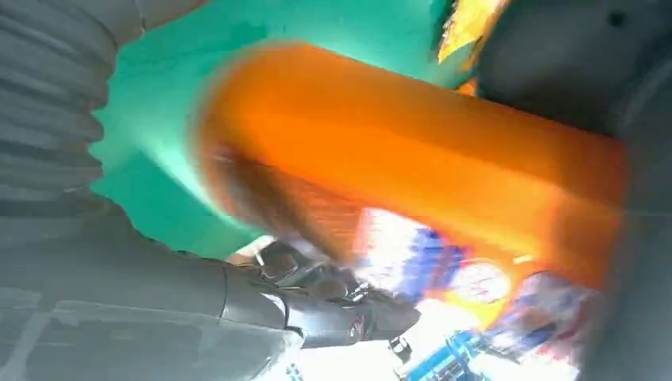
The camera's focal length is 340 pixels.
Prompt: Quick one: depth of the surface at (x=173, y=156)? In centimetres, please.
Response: 37.2

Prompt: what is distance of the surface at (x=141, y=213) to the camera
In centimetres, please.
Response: 43.1

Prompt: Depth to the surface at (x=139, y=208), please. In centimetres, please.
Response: 41.9

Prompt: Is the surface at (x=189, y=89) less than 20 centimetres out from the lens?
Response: Nope.

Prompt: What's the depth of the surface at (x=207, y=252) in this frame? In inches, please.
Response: 27.6

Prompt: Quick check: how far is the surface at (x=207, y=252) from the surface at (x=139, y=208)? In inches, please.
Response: 11.9

